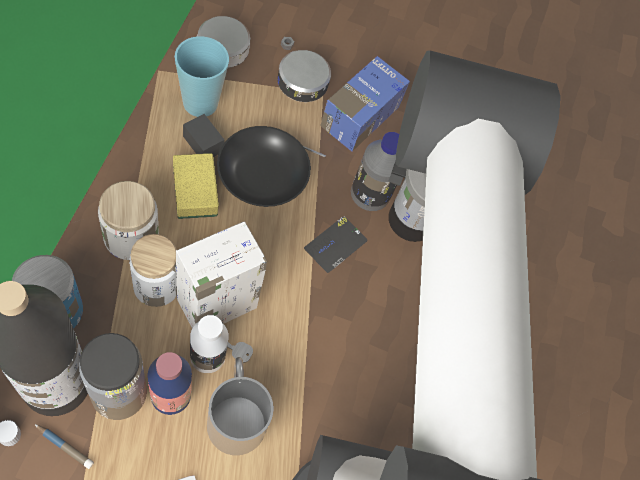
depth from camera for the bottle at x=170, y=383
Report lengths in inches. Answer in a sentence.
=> That's 36.9 inches.
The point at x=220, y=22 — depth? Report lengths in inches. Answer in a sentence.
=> The depth is 50.7 inches.
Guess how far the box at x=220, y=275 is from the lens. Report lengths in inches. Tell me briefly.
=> About 37.6 inches from the camera.
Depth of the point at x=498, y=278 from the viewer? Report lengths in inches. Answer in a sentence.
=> I'd estimate 20.5 inches.
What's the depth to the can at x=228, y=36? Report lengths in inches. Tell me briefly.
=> Close to 50.3 inches.
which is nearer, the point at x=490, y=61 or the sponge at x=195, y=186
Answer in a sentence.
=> The sponge at x=195, y=186 is the nearer one.
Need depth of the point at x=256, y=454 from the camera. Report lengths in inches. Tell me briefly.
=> About 40.6 inches.
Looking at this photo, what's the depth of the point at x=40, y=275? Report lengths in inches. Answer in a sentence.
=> Its depth is about 38.5 inches.
